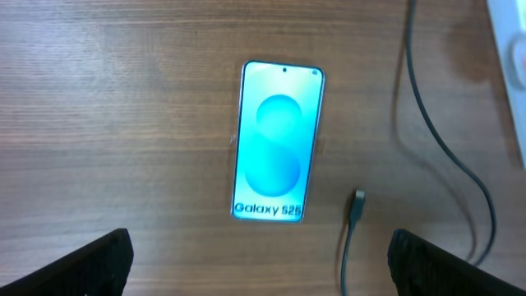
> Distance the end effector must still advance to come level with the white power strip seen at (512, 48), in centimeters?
Roughly 17.2 centimeters.
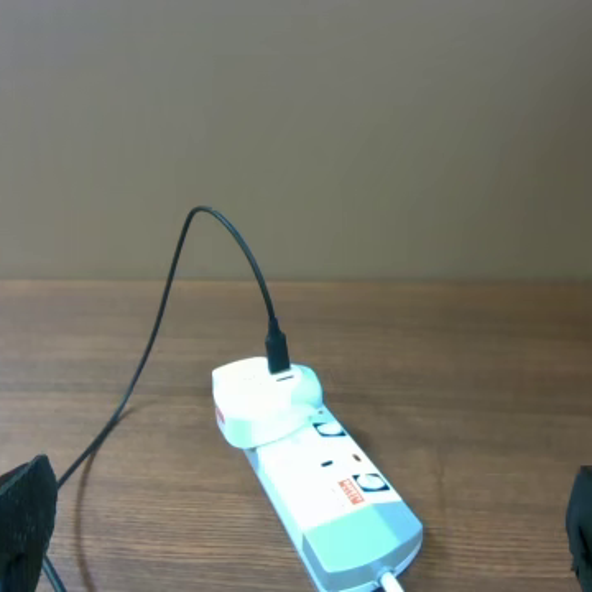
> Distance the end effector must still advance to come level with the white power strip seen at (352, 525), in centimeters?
Roughly 13.8 centimeters.
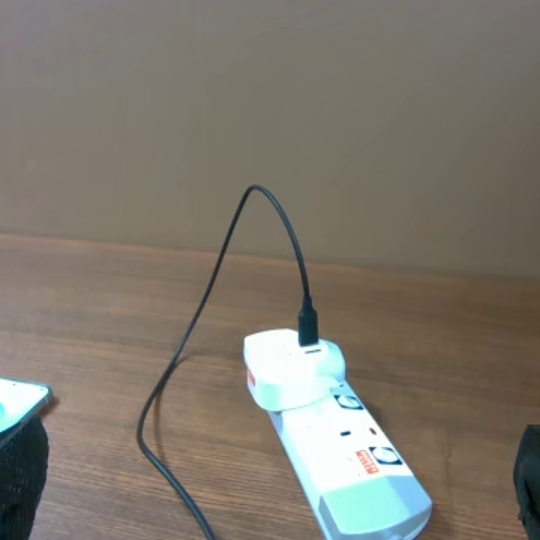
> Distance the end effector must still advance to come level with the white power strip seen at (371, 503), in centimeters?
Roughly 12.6 centimeters.
